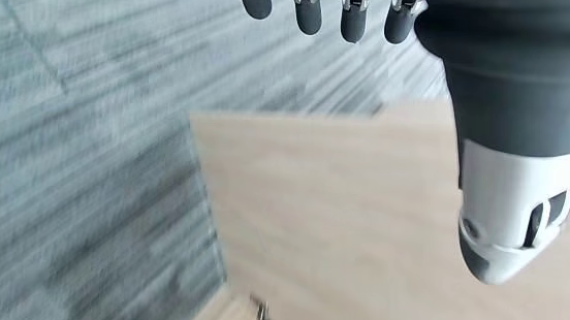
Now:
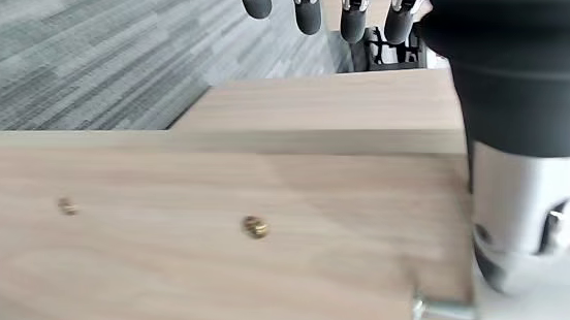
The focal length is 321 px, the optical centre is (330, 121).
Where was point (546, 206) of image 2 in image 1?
on the gripper
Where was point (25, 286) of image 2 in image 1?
hidden
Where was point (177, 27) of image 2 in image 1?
[373, 56]
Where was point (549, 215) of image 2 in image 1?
on the gripper
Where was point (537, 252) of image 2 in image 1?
on the gripper
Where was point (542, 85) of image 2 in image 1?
on the gripper
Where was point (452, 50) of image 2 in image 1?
on the gripper
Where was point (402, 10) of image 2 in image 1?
on the gripper
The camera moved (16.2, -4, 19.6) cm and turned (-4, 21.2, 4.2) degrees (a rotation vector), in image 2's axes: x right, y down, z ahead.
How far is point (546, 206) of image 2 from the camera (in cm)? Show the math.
Same point in image 1: it moves with the camera, so can't triangulate
Depth by eye ≈ 7.0 cm
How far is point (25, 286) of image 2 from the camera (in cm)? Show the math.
Same point in image 1: hidden, so can't triangulate
Depth by eye ≈ 14.7 cm
